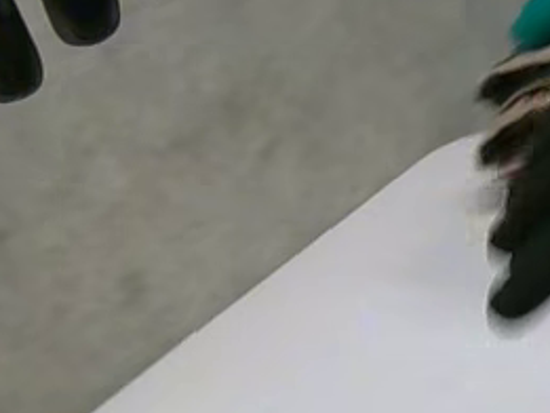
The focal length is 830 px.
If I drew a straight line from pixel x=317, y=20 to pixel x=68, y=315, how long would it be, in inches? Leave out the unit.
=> 16.3
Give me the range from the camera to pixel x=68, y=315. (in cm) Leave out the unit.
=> 71.7
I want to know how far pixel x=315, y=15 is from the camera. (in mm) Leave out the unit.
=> 905
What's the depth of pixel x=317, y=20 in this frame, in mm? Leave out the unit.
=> 906
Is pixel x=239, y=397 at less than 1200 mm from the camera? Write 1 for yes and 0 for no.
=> 1
